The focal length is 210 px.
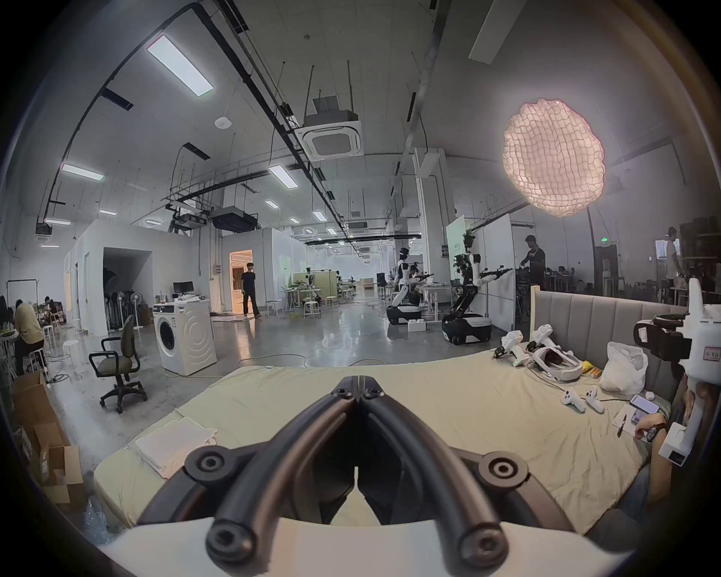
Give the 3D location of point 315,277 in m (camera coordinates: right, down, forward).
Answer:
(-1.585, -0.425, 7.309)

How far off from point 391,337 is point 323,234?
5.858 metres

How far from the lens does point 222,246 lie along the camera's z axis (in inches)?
275.69

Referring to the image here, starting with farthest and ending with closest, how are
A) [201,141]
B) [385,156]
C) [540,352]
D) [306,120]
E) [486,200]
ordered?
1. [486,200]
2. [385,156]
3. [201,141]
4. [306,120]
5. [540,352]

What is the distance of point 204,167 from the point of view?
5029 millimetres

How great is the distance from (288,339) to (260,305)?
159.73 inches

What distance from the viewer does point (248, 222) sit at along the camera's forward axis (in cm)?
651.8

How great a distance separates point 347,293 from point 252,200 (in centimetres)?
523.8

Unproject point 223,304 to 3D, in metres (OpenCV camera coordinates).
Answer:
(-5.251, 0.582, 7.018)

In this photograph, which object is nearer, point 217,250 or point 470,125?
point 470,125

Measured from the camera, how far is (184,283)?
5645 mm

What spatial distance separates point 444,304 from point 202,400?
4754 mm

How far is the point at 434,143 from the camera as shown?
216.13 inches

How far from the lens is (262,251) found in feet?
22.974

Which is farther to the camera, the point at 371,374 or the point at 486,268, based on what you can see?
the point at 486,268

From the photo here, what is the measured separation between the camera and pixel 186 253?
19.518ft

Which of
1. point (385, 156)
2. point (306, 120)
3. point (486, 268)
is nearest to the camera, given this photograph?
point (306, 120)

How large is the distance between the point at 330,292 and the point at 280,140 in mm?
5131

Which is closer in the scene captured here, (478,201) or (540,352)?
(540,352)

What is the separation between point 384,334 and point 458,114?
5.759 metres

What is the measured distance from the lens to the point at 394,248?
25.448 ft

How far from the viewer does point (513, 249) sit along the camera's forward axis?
2.404 m

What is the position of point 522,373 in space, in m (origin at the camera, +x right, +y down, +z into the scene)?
(0.791, 0.414, 0.793)
